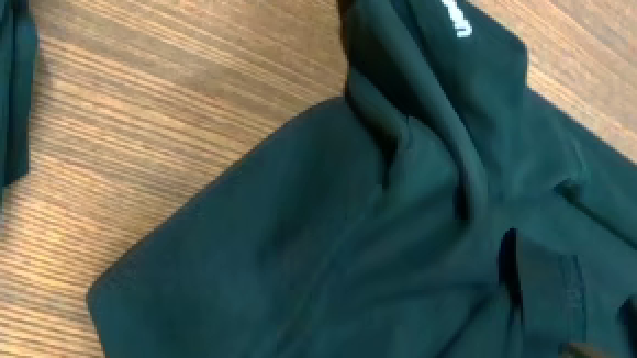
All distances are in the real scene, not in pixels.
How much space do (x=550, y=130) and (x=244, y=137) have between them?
16.0 cm

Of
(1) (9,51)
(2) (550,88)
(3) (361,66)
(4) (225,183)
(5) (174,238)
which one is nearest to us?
(1) (9,51)

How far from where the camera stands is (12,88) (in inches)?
8.01

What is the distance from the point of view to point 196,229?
0.259m

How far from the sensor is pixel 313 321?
0.273 meters

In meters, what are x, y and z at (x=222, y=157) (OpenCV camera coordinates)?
(-0.038, -0.009, 0.280)

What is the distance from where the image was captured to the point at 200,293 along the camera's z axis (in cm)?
25.3

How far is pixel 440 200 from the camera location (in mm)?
306

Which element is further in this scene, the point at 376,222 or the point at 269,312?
the point at 376,222

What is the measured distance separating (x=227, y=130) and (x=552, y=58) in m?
0.221

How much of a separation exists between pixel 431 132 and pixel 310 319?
89mm

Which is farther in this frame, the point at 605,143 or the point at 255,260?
the point at 605,143

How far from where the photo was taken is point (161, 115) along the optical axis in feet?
0.867

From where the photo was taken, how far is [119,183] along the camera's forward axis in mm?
253

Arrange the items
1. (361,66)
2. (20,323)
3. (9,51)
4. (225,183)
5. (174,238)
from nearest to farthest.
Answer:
(9,51)
(20,323)
(174,238)
(225,183)
(361,66)

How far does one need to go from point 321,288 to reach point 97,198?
0.091 m

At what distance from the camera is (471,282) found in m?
0.324

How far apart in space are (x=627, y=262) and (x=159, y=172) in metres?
0.296

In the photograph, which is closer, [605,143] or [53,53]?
[53,53]

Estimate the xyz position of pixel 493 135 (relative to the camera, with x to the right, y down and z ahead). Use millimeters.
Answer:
(72, -19, 317)

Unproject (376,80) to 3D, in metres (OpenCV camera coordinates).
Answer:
(0.023, -0.041, 0.301)

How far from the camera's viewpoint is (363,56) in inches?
11.84

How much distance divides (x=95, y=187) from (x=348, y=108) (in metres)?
0.113
